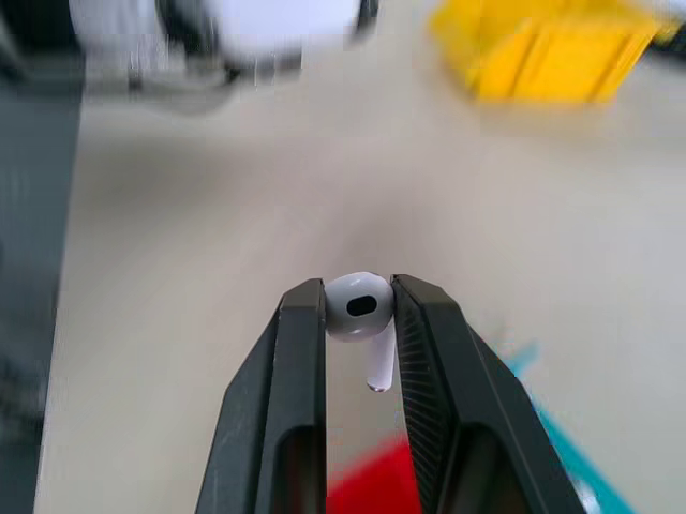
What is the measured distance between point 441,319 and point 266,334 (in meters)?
0.030

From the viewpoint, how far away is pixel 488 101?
399mm

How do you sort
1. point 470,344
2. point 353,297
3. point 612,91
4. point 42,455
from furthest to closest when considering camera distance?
1. point 612,91
2. point 42,455
3. point 353,297
4. point 470,344

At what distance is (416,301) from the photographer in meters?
0.079

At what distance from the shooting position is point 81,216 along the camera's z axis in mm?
263

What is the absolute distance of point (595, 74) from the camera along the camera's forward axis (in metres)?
0.399

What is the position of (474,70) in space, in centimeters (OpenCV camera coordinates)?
(12.0, -16.3, 36.9)

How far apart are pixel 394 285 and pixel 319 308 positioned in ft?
0.082

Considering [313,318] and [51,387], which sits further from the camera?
[51,387]

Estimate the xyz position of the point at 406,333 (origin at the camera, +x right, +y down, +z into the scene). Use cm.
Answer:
(1.4, 1.5, 8.3)

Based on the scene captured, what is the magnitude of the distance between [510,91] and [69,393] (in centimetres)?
41.2

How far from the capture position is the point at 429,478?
6.8 cm

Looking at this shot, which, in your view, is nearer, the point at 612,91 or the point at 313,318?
the point at 313,318

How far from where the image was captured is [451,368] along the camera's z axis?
0.064 metres

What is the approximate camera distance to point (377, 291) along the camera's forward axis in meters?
0.096

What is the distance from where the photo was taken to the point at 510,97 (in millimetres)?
399

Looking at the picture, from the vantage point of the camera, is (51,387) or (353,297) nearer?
(353,297)

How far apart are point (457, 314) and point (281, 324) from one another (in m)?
0.031

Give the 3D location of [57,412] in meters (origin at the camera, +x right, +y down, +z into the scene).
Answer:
(-0.125, 0.070, 0.186)

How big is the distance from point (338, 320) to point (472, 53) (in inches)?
14.13

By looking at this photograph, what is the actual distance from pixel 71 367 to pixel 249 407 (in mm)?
182

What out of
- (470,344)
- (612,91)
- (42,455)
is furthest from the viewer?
(612,91)

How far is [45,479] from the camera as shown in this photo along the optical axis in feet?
0.552
